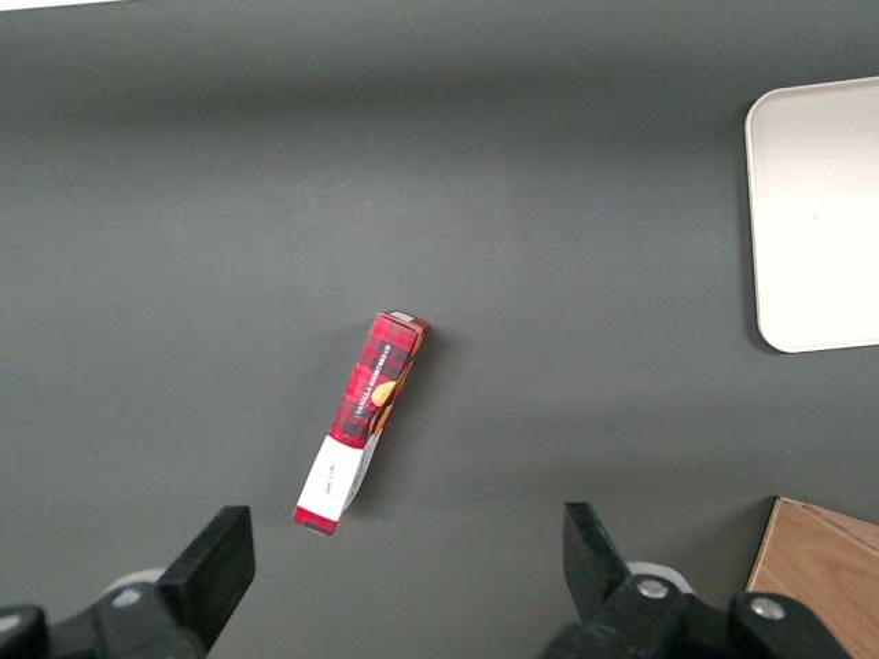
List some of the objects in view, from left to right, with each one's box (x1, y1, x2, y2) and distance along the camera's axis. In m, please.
- red and white box: [293, 312, 429, 537], 0.477 m
- white tray: [746, 77, 879, 353], 0.534 m
- brown wooden block: [747, 498, 879, 659], 0.477 m

